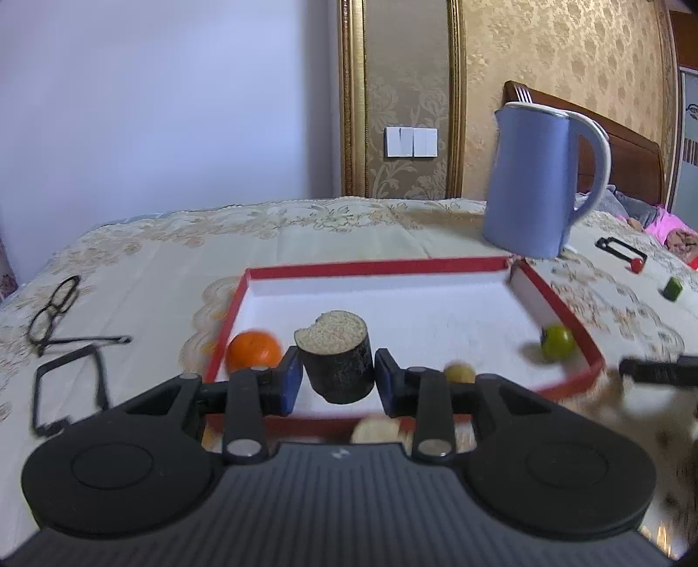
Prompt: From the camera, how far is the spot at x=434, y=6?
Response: 69.3 cm.

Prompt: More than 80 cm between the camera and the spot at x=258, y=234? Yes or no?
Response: No

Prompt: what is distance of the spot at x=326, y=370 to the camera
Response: Somewhere near 12.8 cm.

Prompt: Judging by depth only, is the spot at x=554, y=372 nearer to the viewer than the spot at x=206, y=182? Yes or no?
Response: Yes

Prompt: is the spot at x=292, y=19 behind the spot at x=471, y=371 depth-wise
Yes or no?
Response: Yes

